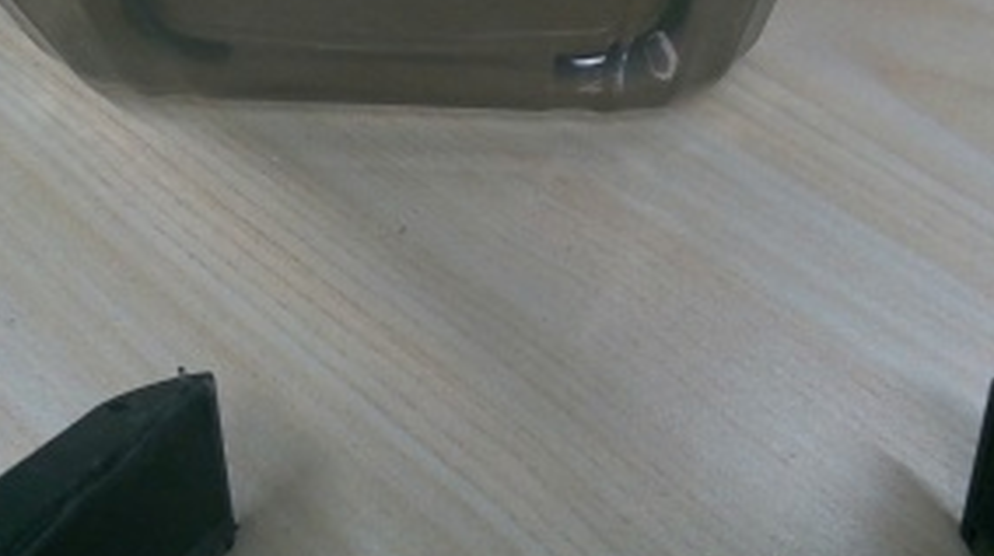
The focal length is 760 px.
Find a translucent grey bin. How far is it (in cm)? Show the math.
Position in the image: (498, 19)
Edge pixels: (22, 19), (764, 19)
Size in the image = 764 - 22 = 742 px
Physical size ≈ 13.7 cm
Depth = focal length · physical size / size in the image = 760 · 13.7 / 742 = 14.0 cm
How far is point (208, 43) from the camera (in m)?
0.136
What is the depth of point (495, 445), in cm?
10.4
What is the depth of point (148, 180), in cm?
12.4
